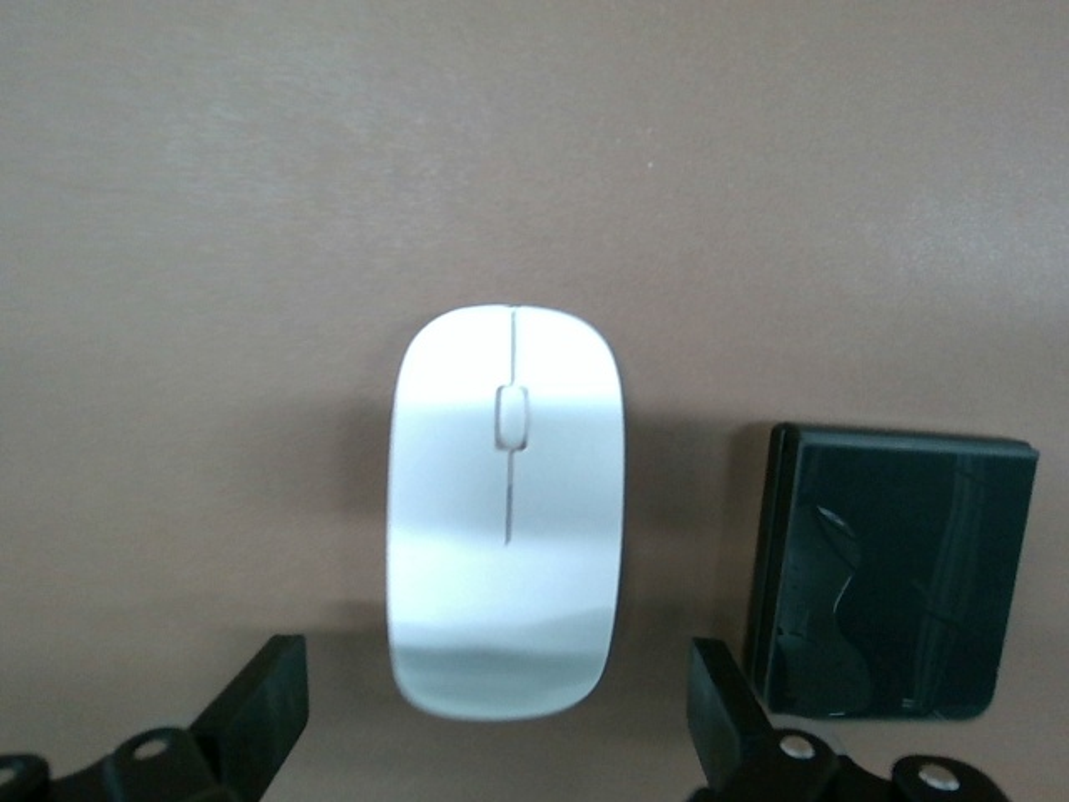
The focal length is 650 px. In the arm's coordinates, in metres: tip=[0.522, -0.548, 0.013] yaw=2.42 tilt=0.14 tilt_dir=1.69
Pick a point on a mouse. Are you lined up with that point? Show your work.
Mouse: pixel (506, 425)
Going straight down, the gripper lands at: (498, 643)
Gap right in the image ≈ 0.004 m
Gap up in the image ≈ 0.058 m
Image right, in the arm's axes = (cos(yaw), sin(yaw)) = (cos(2.42), sin(2.42)) = (-0.751, 0.661)
Image up, in the arm's axes = (-sin(yaw), cos(yaw)) = (-0.661, -0.751)
Move = gap right × image right + gap up × image up = 0.004 × (-0.751, 0.661) + 0.058 × (-0.661, -0.751) = (-0.041, -0.041) m
Target = tip + move = (0.522, -0.548) + (-0.041, -0.041) = (0.481, -0.589) m
Distance to move = √((-0.041)² + (-0.041)²) = 0.058 m
Lined up (within 0.02 m)? 0.058 ≥ 0.02, so no
